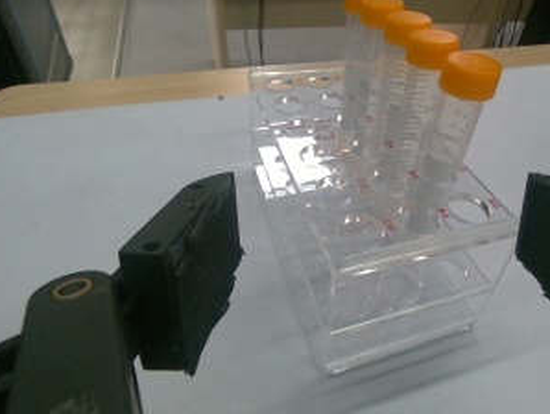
1. How broad is the orange cap at (469, 80)?
0.8 inches
2. Give me the range from the camera to the orange cap at (469, 80).
5.5 inches
